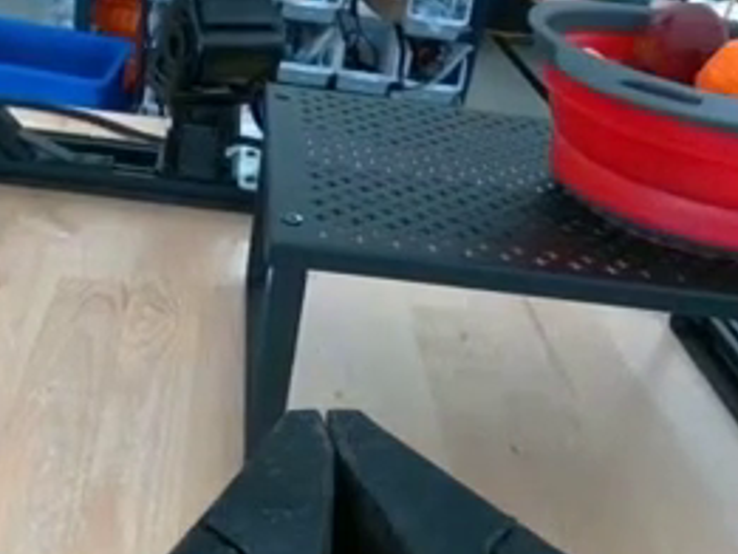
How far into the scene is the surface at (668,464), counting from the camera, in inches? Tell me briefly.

The distance from the camera to the surface at (668,464) is 21.3 in.

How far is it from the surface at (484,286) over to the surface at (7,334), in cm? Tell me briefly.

A string stretched from the surface at (484,286) to the surface at (7,334) would measure 28.4 cm.

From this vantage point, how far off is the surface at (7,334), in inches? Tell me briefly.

The distance between the lens and the surface at (7,334) is 20.2 in.

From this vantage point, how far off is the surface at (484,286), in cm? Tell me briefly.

From the lens, the surface at (484,286) is about 40.5 cm away.

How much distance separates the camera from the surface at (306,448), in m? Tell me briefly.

The camera sees the surface at (306,448) at a depth of 0.092 m.

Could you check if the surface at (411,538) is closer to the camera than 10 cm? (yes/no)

yes

